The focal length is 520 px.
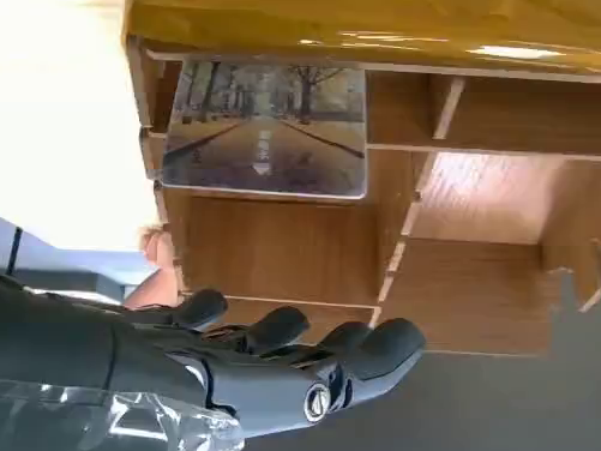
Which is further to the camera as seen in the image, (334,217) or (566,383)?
(566,383)

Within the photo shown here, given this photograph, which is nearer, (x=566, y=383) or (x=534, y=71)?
(x=534, y=71)

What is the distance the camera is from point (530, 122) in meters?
0.17

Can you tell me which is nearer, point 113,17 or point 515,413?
point 113,17

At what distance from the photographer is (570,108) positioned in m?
0.18

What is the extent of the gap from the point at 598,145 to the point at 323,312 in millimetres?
143

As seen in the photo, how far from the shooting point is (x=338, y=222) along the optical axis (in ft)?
0.86

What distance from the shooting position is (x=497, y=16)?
0.14 m

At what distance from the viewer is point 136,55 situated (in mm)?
146

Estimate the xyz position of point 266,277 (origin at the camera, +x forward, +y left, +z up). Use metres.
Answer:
(0.250, 0.017, -0.025)

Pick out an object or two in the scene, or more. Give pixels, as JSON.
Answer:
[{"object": "card", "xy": [263, 130]}]

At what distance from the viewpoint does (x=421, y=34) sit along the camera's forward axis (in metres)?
0.14

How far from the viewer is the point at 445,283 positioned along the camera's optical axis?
279mm

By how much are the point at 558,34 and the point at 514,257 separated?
0.16 metres

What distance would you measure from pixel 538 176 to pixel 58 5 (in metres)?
0.23

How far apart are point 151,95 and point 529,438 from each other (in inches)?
13.26

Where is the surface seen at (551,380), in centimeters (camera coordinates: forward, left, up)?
(38.2, -17.8, -11.1)

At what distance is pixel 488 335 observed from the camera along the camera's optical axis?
0.27m
